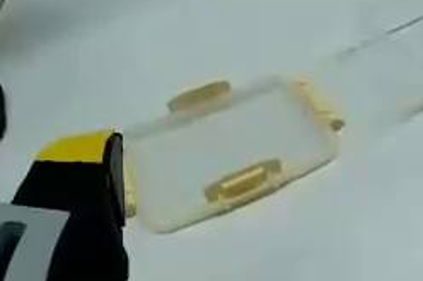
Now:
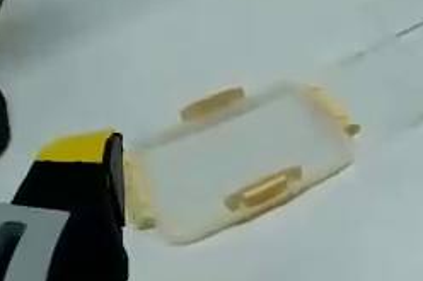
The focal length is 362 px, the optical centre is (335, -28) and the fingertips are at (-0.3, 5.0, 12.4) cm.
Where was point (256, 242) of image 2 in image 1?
[243, 233]
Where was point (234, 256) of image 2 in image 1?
[221, 246]
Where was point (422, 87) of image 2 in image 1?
[412, 83]
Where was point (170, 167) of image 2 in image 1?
[158, 158]
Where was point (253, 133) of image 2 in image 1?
[239, 126]
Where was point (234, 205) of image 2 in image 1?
[213, 195]
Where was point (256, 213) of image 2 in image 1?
[238, 204]
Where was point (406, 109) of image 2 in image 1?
[394, 105]
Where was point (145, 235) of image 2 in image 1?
[133, 227]
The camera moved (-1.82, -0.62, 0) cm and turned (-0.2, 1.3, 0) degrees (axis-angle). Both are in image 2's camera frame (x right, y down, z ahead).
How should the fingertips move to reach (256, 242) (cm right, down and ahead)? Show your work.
Same point in image 1: (243, 233)
Lens distortion: too large to triangulate
Depth ≈ 19.7 cm
Right of the camera ≈ -5.5 cm
Down from the camera ≈ 18.9 cm
Offset = (right, down, depth) − fingertips = (-5.5, 18.9, 19.7) − (-0.3, 5.0, 12.4) = (-5.2, 13.9, 7.3) cm
Would the fingertips close on that exact spot? no
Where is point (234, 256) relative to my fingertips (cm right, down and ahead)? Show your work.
Same point in image 1: (221, 246)
Lens distortion: too large to triangulate
Depth ≈ 18.5 cm
Right of the camera ≈ -7.0 cm
Down from the camera ≈ 19.6 cm
Offset = (right, down, depth) − fingertips = (-7.0, 19.6, 18.5) − (-0.3, 5.0, 12.4) = (-6.7, 14.6, 6.1) cm
Would the fingertips close on that exact spot? no
